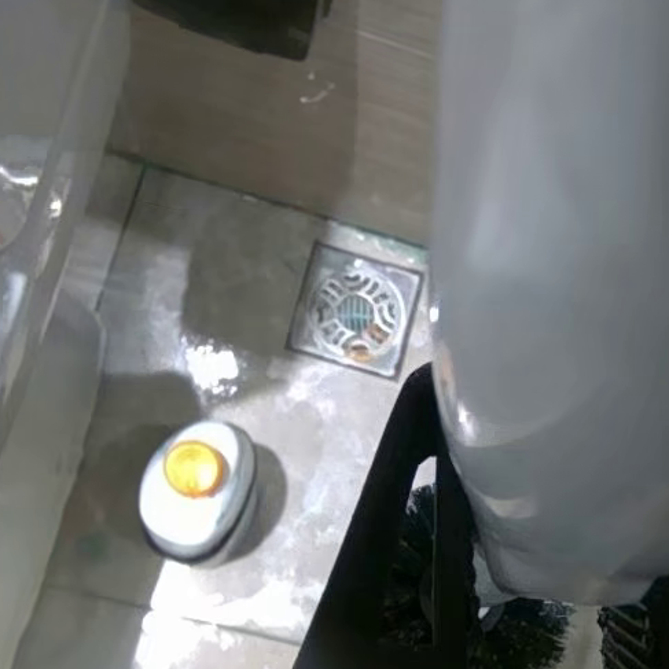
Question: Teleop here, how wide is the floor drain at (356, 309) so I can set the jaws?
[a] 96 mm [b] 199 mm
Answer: a

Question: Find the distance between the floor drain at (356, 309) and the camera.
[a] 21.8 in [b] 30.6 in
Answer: b

